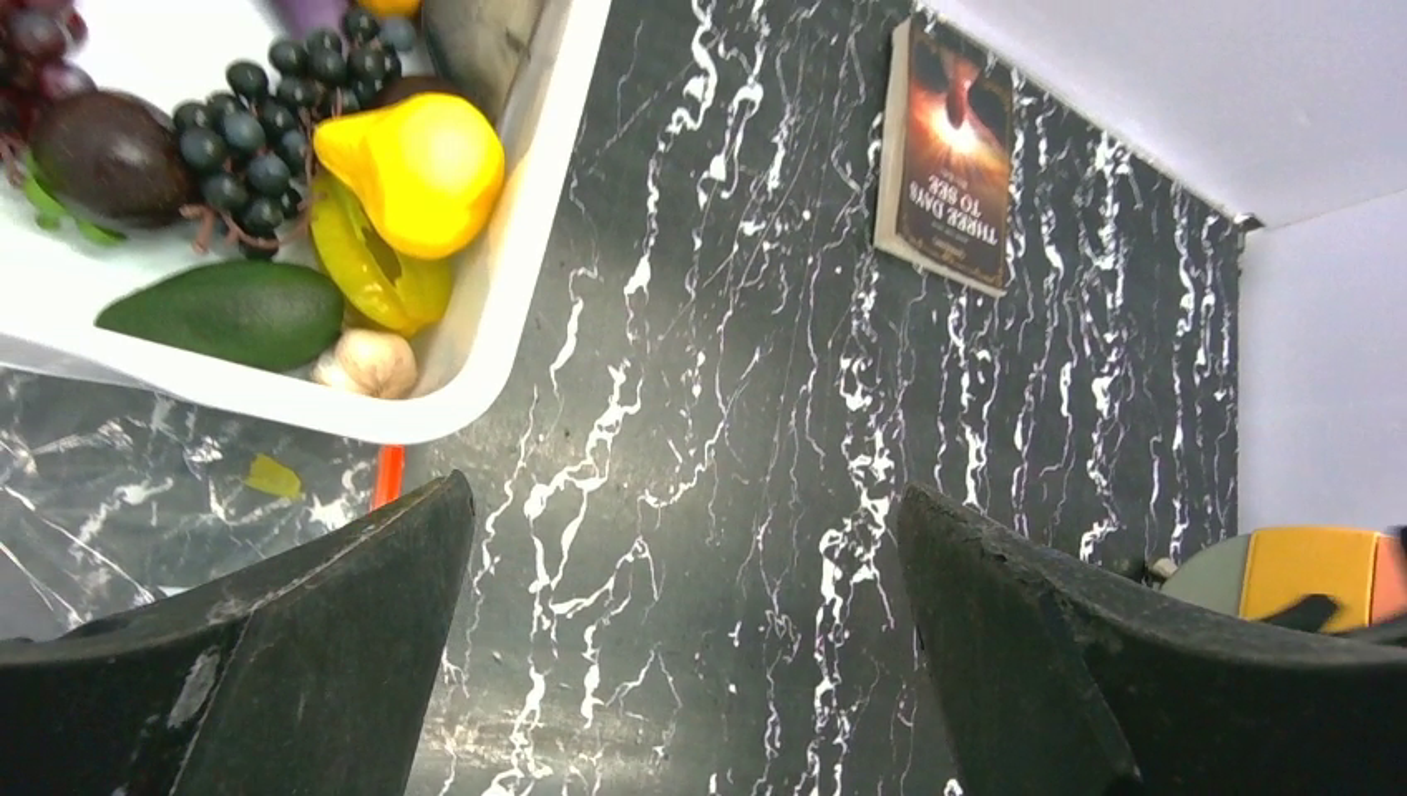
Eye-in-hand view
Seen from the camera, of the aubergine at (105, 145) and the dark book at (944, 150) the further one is the dark book.
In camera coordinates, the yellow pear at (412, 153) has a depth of 0.31 m.
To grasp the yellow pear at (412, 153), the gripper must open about 0.07 m.
